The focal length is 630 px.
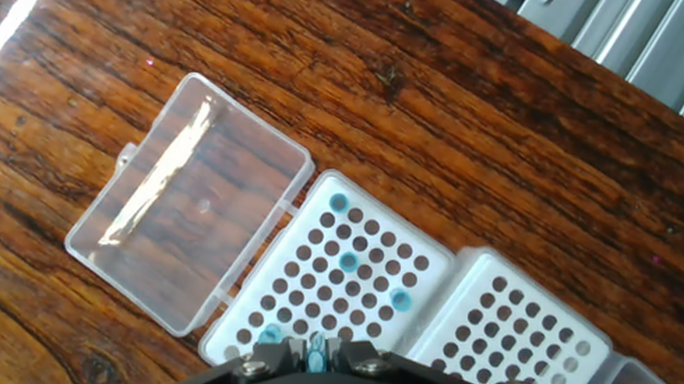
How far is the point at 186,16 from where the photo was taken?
385 mm

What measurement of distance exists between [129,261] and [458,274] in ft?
0.629

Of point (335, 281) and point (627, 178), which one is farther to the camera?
point (627, 178)

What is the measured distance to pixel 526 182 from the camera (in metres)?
0.387

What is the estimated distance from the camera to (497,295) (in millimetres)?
327

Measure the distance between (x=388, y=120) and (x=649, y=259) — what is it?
177 mm

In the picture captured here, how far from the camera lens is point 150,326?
14.92 inches

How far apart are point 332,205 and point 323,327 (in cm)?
6.2

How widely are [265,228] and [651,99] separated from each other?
246 millimetres

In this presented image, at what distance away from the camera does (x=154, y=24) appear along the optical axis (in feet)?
1.261

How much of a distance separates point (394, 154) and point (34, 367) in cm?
25.1

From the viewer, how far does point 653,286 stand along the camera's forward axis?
386 millimetres

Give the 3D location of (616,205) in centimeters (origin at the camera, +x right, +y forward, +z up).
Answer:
(16.5, 38.7, -0.8)

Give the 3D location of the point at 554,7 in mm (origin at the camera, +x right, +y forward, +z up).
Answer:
(131, 391, 114)

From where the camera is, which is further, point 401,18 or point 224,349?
point 401,18

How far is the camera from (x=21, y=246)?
378 mm

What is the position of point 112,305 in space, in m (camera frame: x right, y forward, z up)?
(-0.138, 0.379, -0.068)

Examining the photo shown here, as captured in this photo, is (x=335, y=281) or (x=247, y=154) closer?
(x=335, y=281)

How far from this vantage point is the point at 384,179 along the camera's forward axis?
385 mm

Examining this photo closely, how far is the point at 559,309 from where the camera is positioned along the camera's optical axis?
0.329 metres

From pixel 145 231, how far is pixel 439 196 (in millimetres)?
178
